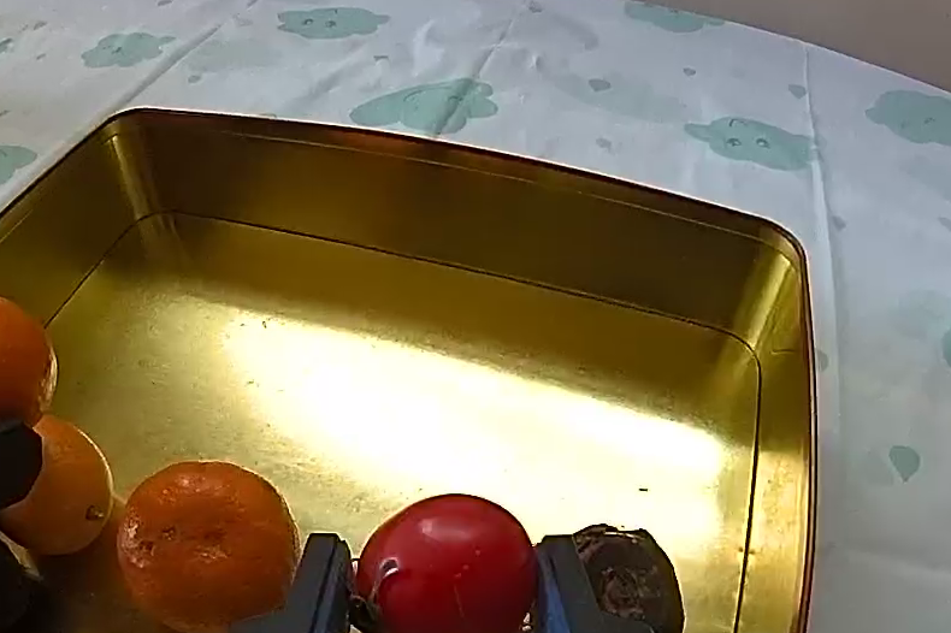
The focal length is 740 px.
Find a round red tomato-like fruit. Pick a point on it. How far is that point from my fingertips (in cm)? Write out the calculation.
Where the fingertips would meet: pixel (445, 571), depth ≈ 12.9 cm
Round red tomato-like fruit: pixel (444, 574), depth ≈ 10.6 cm
Ahead = object depth - fingertip depth = 10.6 - 12.9 = -2.3 cm
Right of the fingertips ≈ 0.0 cm
Down from the fingertips ≈ -0.6 cm
Straight-line distance = √(ahead² + right² + down²) = √((-2.3)² + 0.0² + (-0.6)²) = 2.4 cm
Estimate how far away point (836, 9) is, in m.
0.452
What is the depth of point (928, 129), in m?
0.331
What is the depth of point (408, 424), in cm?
21.3
